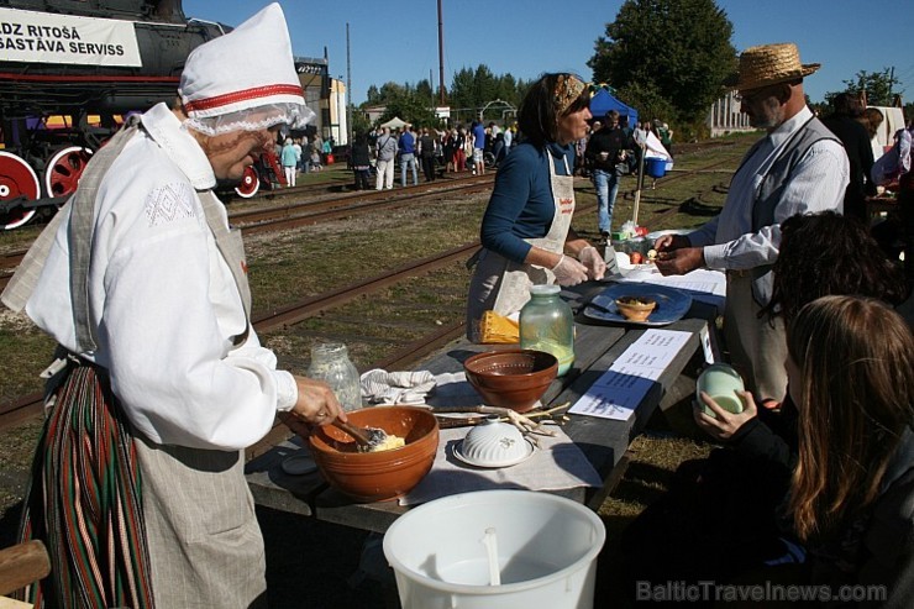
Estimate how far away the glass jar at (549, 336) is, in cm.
292.0
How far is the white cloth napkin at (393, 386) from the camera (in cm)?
287.3
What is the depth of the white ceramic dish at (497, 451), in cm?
215.6
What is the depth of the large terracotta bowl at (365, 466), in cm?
195.6
